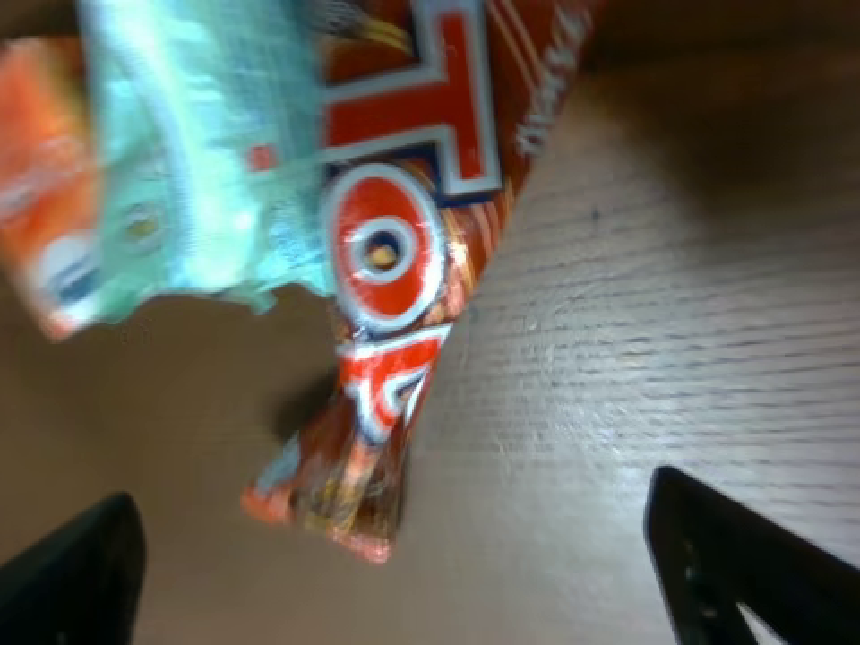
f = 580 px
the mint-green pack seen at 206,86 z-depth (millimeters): 111
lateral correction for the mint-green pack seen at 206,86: left
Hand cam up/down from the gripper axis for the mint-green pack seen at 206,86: up
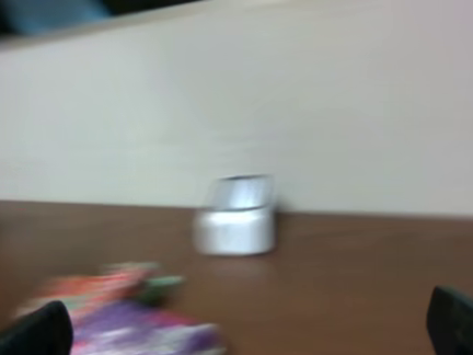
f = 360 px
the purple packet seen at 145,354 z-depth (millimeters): 289
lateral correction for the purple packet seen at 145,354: left
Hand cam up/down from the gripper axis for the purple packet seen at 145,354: down
